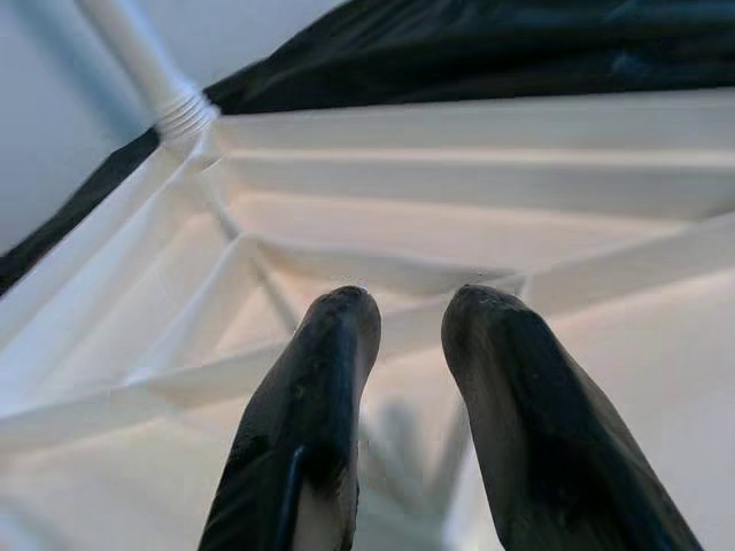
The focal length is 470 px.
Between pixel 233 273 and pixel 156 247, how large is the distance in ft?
0.294

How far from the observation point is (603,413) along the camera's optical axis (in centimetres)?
6.1

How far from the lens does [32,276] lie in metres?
0.277

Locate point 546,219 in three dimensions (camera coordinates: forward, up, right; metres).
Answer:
(0.209, 0.024, 0.079)

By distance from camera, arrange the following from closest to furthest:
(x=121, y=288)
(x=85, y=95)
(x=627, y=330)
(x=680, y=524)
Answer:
(x=680, y=524) < (x=627, y=330) < (x=121, y=288) < (x=85, y=95)

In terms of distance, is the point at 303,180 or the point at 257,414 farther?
the point at 303,180

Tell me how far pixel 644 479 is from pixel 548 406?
14 millimetres

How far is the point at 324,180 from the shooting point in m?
0.293

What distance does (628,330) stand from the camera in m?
0.158

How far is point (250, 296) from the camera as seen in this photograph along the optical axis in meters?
0.238

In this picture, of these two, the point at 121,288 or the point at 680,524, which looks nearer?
the point at 680,524

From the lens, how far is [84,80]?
0.443 meters

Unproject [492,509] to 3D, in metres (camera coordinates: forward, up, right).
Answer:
(0.075, -0.038, 0.020)

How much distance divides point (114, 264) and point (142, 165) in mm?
78

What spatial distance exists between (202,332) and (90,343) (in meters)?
0.088

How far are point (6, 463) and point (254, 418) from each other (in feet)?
0.718

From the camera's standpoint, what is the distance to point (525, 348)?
6.9cm

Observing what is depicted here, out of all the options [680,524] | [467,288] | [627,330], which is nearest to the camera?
[680,524]

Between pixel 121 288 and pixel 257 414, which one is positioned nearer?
pixel 257 414

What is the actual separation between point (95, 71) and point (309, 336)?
1.621ft

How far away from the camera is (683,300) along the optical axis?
15.8cm

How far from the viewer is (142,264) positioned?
0.970ft

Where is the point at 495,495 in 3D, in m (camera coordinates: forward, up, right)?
(0.072, -0.035, 0.019)
